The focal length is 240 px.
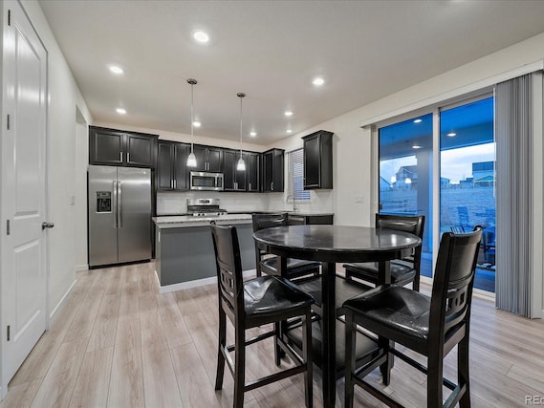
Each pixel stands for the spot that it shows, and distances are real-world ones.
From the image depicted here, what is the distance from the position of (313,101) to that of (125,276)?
404 centimetres

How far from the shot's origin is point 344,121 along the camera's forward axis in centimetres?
430

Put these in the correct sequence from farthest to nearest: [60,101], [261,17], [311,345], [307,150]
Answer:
[307,150] > [60,101] > [261,17] > [311,345]

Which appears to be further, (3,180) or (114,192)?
(114,192)

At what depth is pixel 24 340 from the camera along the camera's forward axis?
1.77 metres

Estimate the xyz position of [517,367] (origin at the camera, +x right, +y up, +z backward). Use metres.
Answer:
(1.69, -1.12, -1.55)

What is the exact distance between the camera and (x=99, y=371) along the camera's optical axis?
1.65 metres

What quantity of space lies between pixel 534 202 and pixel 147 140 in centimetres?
573

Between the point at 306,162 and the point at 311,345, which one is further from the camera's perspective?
the point at 306,162

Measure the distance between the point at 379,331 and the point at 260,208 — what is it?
221 inches

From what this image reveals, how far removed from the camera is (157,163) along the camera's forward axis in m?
5.01

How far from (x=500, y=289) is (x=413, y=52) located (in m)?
2.67

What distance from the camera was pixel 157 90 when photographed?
3.46 meters

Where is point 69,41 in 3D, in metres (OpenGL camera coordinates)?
(-2.05, 1.65, -2.49)

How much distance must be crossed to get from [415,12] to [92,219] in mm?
5125

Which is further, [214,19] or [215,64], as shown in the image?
[215,64]

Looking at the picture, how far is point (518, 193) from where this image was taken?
228cm

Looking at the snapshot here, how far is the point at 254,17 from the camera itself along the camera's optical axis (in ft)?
6.80

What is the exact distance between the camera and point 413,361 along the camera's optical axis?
1.29 meters

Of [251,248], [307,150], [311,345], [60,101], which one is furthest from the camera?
[307,150]

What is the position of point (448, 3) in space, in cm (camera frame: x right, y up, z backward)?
(143, 162, -185)

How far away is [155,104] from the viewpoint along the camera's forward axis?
3969mm

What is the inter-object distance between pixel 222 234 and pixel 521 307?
3.02 metres
